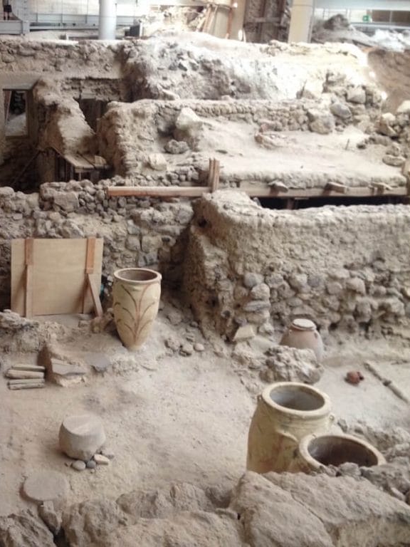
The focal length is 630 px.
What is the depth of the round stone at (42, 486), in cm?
505.1
